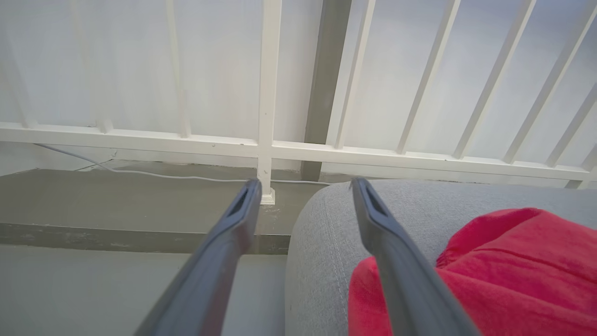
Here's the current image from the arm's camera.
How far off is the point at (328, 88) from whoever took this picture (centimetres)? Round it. 72cm.
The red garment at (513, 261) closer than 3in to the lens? Nope.
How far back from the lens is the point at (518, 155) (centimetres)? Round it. 66cm.
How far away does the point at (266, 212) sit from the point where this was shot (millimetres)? 641mm.
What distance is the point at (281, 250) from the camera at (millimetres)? 596mm.
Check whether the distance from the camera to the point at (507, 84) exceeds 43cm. Yep.
